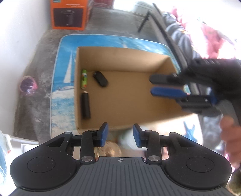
Q: What is the direct line distance between the cardboard box at (135, 60) and the black oval fob at (100, 78) (centimeters)?
A: About 12.8 cm.
Q: Tell me if the black oval fob at (100, 78) would slide into a 7 cm opening without touching the sides. (Y/N)
A: Y
